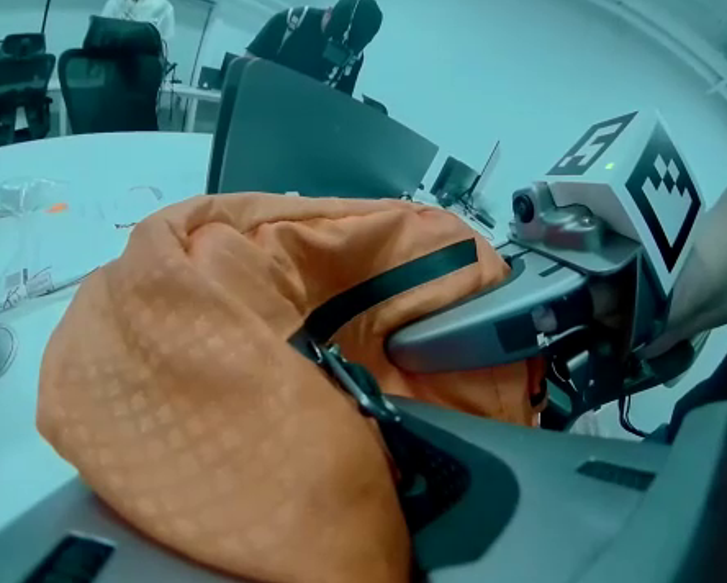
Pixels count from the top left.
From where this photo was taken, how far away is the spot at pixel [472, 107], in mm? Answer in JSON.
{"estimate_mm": 1676}
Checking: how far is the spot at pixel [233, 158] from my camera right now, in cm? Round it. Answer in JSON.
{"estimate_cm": 30}
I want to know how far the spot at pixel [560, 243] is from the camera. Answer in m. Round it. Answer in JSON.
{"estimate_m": 0.12}
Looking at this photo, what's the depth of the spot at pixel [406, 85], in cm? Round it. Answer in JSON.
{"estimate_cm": 181}
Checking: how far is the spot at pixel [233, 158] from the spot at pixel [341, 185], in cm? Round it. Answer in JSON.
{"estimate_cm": 29}
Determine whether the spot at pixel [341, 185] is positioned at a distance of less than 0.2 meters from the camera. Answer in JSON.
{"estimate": false}
